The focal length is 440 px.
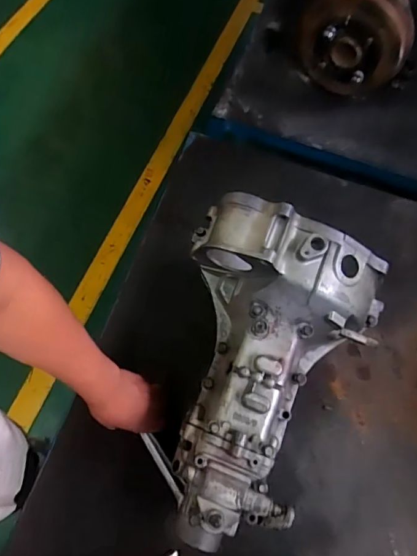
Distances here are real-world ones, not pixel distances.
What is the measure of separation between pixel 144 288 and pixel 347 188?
486 millimetres

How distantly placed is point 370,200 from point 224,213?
0.47 m

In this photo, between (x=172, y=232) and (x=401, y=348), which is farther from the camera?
(x=172, y=232)

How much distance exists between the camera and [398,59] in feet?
3.06

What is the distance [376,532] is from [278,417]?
26.6 cm

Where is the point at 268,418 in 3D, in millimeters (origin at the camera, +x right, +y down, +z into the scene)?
(77, 181, 569)

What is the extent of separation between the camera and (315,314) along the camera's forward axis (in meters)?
0.59

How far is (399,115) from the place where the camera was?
1.09 m

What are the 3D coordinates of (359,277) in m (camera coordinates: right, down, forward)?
(0.203, 0.000, 0.594)

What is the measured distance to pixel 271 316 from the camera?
60.2cm

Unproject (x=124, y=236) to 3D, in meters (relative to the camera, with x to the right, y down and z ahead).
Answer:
(-0.305, -0.151, 1.598)

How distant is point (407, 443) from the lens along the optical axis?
74.4 cm

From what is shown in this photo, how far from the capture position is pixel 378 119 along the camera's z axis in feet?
3.52

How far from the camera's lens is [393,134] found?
3.419 feet

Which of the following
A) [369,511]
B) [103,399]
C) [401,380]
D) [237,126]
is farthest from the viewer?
[237,126]

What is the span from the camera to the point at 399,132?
3.459ft

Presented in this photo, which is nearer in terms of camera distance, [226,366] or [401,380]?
[226,366]

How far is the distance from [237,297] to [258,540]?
0.37 meters

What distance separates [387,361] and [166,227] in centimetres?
49.5

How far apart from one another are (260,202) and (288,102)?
2.149 ft

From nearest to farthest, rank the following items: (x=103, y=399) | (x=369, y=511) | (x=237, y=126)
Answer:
(x=103, y=399)
(x=369, y=511)
(x=237, y=126)

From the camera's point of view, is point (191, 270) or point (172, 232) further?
point (172, 232)

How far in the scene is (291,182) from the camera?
0.96m
